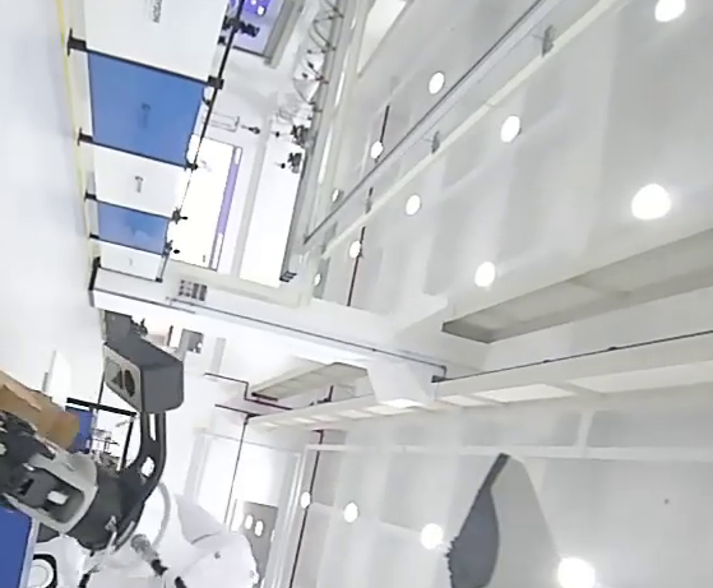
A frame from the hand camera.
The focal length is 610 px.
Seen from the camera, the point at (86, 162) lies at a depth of 558 cm.
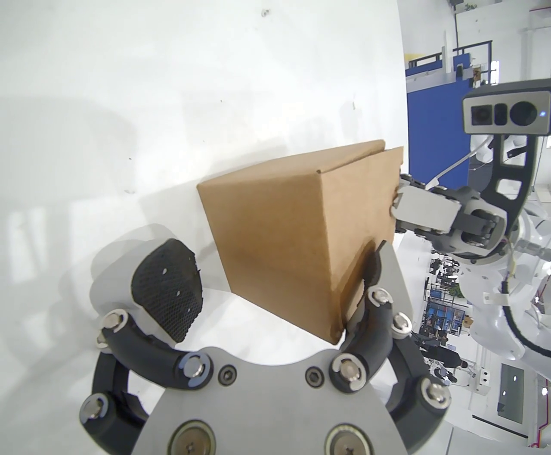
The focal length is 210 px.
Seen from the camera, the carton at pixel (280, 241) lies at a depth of 9 cm.
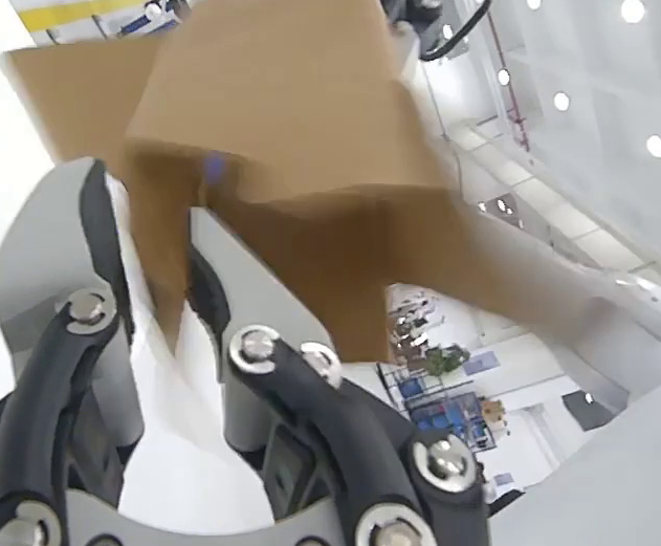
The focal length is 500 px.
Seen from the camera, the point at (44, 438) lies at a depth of 7 cm.
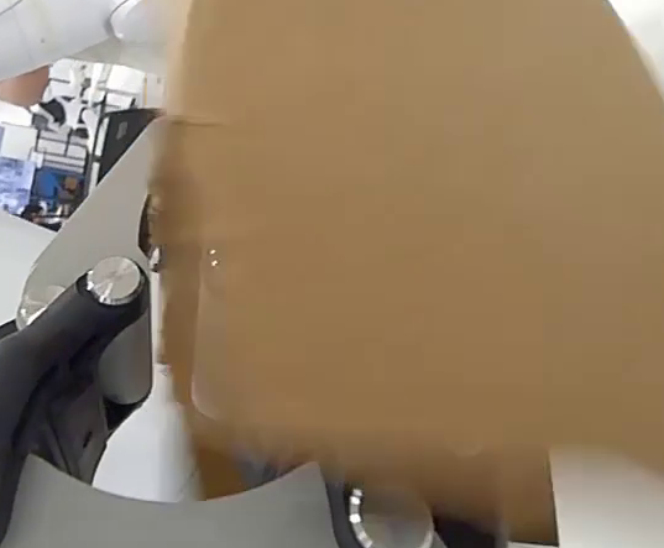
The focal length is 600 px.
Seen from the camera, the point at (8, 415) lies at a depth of 7 cm.
